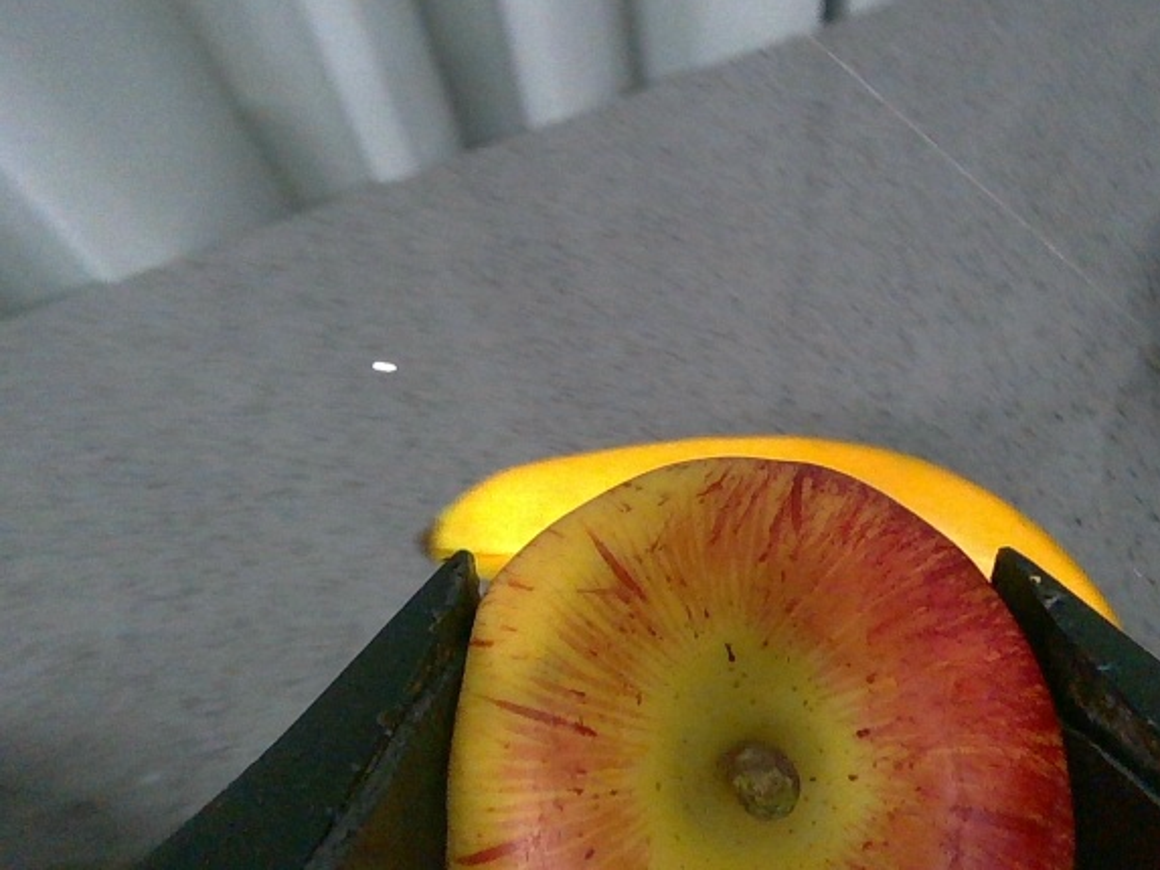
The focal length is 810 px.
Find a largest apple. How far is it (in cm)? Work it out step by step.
Location: (739, 666)
Opposite edges: (468, 664), (1035, 664)
Size in pixels = 1035 - 468 = 567 px
Actual size ≈ 5.5 cm
Depth = focal length · actual size / size in pixels = 810 · 5.5 / 567 = 7.9 cm
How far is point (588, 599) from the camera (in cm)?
7.9
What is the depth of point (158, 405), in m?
0.284
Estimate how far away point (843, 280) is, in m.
0.293
